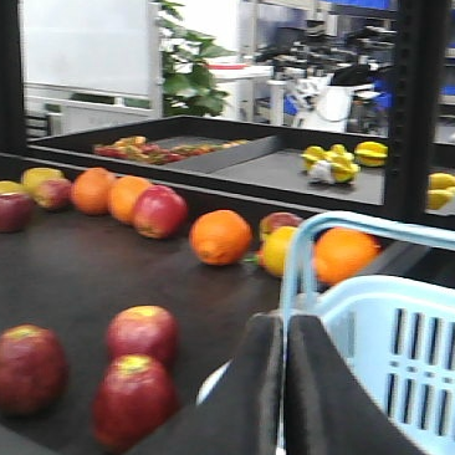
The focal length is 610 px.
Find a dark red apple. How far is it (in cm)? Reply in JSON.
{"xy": [29, 368], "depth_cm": 57.0}
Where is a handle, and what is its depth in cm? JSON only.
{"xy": [300, 270], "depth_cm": 47.7}
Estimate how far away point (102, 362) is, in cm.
69.1
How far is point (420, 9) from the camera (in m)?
0.944
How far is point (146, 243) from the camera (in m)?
1.094
